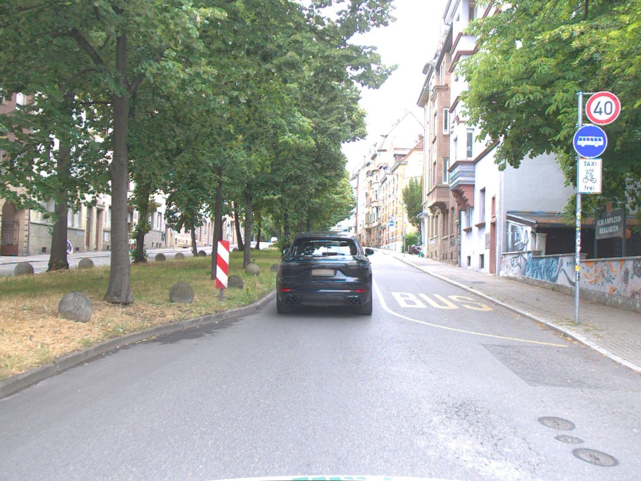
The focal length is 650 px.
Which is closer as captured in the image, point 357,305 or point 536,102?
point 357,305

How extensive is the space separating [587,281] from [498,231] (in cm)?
1052

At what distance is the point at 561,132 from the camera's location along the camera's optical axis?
15158 millimetres

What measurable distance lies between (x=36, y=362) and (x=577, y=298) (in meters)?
14.6

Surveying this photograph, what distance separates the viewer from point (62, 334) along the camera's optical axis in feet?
27.9

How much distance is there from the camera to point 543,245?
78.5 feet

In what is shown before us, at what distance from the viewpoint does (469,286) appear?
21.3m

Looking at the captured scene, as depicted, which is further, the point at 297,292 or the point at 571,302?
the point at 571,302

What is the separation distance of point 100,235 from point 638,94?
41.8 metres

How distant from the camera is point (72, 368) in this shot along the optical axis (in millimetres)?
7539

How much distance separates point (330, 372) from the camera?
743 cm

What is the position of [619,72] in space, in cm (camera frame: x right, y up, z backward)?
(639, 342, -1391)

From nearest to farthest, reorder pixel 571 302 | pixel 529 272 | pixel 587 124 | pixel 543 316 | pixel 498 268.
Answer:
1. pixel 587 124
2. pixel 543 316
3. pixel 571 302
4. pixel 529 272
5. pixel 498 268

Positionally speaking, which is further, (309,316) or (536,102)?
(536,102)

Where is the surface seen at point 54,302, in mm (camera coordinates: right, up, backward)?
(-4503, -1007, -10879)

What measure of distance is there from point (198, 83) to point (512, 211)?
20192mm

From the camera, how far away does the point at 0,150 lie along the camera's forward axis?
361 inches

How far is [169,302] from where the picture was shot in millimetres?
12601

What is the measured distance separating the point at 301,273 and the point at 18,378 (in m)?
6.44

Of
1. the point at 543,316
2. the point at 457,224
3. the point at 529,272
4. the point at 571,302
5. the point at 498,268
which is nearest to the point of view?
the point at 543,316

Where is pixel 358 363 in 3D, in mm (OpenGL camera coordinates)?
(484, -1477, -8198)

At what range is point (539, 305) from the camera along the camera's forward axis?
15254mm

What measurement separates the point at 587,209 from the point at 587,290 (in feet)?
19.3
